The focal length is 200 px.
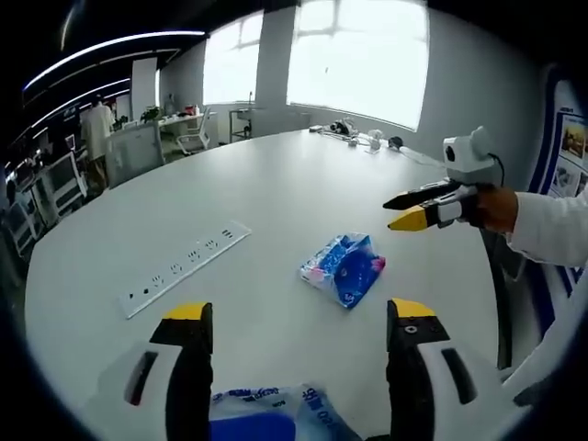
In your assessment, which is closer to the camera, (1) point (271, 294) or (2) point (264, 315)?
(2) point (264, 315)

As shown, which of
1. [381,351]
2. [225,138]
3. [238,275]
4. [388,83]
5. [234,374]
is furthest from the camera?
[225,138]

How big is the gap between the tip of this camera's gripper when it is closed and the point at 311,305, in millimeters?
155

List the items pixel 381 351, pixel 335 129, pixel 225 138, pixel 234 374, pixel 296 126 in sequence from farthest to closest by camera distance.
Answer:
pixel 225 138
pixel 296 126
pixel 335 129
pixel 381 351
pixel 234 374

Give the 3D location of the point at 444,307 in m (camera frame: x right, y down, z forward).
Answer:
(0.258, 0.158, 0.247)

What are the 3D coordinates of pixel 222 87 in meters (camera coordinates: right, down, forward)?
(-1.482, -2.522, 2.876)

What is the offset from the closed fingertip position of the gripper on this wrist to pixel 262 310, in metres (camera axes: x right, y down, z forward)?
(-0.050, 0.077, 0.120)

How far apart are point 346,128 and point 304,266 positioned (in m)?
1.431

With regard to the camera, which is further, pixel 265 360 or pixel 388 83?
pixel 388 83

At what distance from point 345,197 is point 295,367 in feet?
1.470

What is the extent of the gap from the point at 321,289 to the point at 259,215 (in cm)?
22.5

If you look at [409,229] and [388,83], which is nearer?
[409,229]

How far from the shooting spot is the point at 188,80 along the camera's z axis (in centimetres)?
324.0

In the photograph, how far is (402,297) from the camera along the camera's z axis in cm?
27.3

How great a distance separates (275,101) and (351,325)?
2.917 metres

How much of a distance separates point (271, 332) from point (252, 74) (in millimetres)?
3438

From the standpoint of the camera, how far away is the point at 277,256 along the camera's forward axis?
33.1cm

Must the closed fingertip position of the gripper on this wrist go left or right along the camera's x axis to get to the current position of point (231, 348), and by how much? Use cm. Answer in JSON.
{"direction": "left", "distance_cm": 8.2}

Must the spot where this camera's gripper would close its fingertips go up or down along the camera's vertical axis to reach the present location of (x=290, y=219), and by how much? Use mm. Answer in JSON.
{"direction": "up", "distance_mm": 50}

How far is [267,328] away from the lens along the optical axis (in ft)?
0.731

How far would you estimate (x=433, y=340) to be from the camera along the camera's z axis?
0.061 meters

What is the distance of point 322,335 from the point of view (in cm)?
22.0

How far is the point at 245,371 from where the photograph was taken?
0.170m

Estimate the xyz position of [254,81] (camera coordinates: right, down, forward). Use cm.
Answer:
(-74.6, -223.8, 250.3)

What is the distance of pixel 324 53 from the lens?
68.95 inches

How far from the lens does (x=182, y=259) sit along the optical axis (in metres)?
0.296

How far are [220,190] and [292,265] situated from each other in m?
0.317
